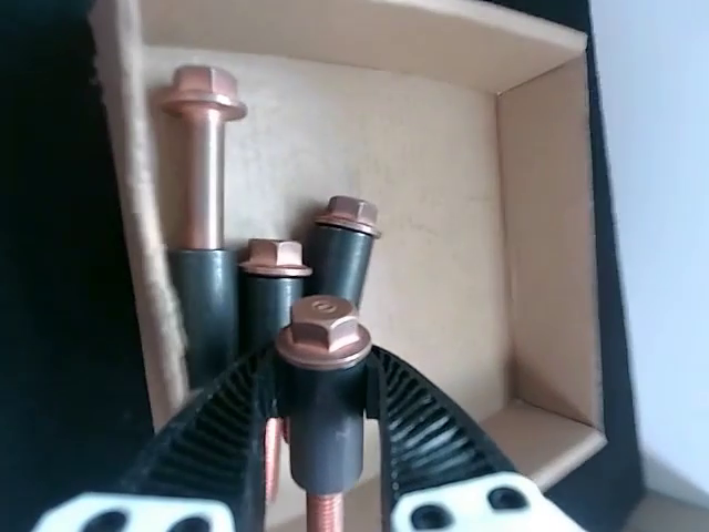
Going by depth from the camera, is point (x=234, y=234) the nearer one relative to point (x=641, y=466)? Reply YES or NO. YES
